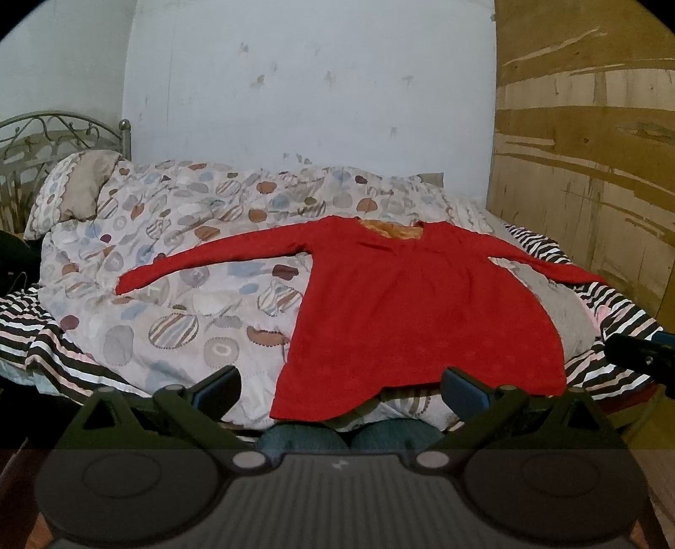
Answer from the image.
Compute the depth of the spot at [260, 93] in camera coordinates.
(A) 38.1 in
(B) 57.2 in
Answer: B
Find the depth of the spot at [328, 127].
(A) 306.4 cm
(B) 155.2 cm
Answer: B
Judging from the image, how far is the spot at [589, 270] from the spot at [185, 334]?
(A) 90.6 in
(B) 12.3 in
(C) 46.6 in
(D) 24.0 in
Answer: C
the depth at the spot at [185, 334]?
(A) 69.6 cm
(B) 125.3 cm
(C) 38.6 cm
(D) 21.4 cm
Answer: C
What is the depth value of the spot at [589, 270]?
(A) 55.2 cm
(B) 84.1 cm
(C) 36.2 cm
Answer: B
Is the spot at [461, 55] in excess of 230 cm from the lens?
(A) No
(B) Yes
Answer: A
